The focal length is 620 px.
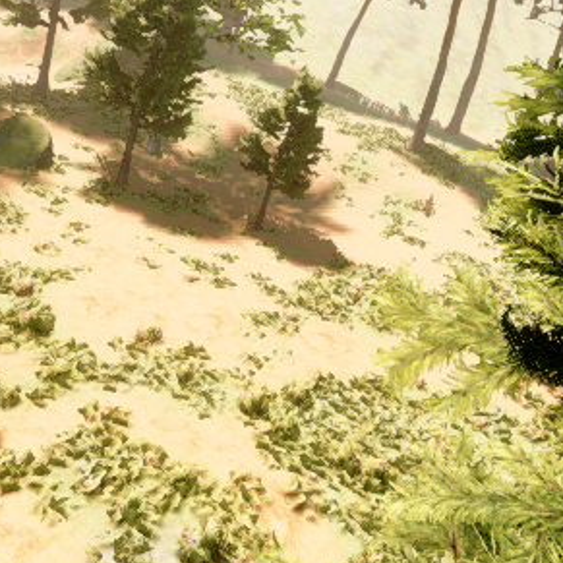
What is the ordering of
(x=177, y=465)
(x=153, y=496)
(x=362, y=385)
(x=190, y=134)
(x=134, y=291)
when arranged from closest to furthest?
1. (x=153, y=496)
2. (x=177, y=465)
3. (x=362, y=385)
4. (x=134, y=291)
5. (x=190, y=134)

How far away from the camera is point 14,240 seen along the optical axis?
16763 mm

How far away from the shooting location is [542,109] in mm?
2492

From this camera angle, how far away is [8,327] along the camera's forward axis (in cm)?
1311

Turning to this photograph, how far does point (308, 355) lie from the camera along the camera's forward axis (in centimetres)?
1563

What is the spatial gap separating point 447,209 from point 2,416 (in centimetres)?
2211

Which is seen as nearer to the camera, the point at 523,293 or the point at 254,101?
the point at 523,293

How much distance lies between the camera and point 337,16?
62132 mm

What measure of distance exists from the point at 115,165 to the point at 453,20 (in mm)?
19429

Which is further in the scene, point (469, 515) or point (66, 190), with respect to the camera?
point (66, 190)

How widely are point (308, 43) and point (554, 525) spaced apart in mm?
58168

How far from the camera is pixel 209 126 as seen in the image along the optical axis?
32.4m

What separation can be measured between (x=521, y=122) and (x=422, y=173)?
2939cm

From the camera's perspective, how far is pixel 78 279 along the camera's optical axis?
15821mm

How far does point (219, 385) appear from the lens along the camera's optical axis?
13.2 meters

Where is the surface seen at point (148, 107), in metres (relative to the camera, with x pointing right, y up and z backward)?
(-4.75, 6.23, -21.36)

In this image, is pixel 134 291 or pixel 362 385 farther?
pixel 134 291

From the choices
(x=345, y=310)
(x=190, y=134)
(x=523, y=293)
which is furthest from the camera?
(x=190, y=134)

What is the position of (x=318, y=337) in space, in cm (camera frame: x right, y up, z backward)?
(97, -131, -1667)

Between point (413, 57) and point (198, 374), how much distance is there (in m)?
55.3

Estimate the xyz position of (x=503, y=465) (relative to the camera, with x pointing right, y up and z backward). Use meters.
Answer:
(0.75, -0.59, -2.23)

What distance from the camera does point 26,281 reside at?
569 inches

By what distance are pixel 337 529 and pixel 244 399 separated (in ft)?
9.86
